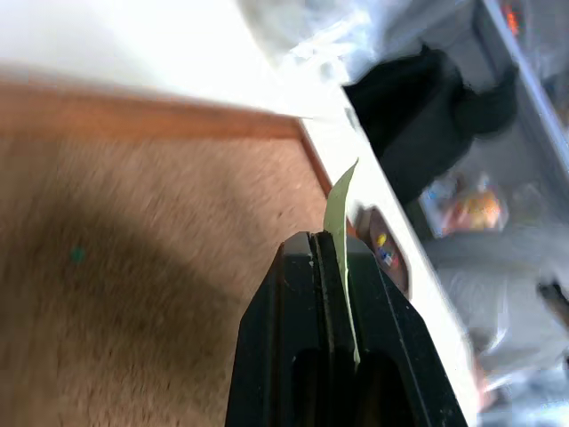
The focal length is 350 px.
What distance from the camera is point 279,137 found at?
24.1 centimetres

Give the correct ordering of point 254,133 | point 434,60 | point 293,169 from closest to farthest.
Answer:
point 254,133 < point 293,169 < point 434,60

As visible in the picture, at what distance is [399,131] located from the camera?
2.579ft

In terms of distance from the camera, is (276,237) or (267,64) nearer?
(276,237)

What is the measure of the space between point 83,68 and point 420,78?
800 millimetres

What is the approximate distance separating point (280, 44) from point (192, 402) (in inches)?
11.44

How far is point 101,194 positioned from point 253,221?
0.077 metres

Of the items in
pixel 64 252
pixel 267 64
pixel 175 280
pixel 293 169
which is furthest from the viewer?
pixel 267 64

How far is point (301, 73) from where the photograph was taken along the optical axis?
328 mm

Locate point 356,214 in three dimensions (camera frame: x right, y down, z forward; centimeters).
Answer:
(7.4, 0.0, 36.1)

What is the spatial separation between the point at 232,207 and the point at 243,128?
0.191 feet

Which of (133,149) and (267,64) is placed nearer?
(133,149)

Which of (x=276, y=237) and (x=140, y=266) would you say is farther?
(x=276, y=237)

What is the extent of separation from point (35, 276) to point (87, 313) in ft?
0.050

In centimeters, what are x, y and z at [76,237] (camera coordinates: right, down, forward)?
(-5.6, 0.6, 9.3)

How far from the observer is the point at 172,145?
140mm

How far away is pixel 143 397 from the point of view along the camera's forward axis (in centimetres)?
9.2

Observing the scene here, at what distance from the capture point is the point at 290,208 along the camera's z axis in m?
0.210

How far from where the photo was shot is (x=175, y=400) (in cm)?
9.9

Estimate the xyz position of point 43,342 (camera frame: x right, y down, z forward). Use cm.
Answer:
(-5.4, 2.9, 7.8)

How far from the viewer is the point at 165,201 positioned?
0.125 m

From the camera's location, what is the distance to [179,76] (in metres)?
0.173

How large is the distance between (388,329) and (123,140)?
0.104 m
